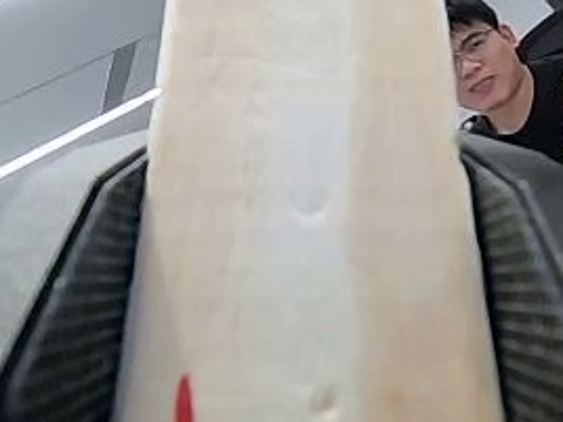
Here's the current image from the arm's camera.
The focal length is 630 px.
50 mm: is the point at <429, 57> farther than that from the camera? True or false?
True.
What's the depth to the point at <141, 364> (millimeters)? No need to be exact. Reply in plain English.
As far as I can tell, the point at <141, 364> is 70 mm from the camera.
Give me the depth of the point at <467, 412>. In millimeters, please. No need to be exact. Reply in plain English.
The distance between the lens and the point at <467, 412> is 66 mm.
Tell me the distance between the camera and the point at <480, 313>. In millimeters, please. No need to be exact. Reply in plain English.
The camera is separated from the point at <480, 313> by 69 mm.
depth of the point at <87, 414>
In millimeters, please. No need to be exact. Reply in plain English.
The distance between the lens and the point at <87, 414> is 66 mm.
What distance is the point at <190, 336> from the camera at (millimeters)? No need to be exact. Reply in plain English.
The point at <190, 336> has a depth from the camera of 70 mm.
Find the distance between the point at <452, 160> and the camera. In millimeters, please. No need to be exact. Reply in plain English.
In camera coordinates, the point at <452, 160> has a depth of 75 mm.
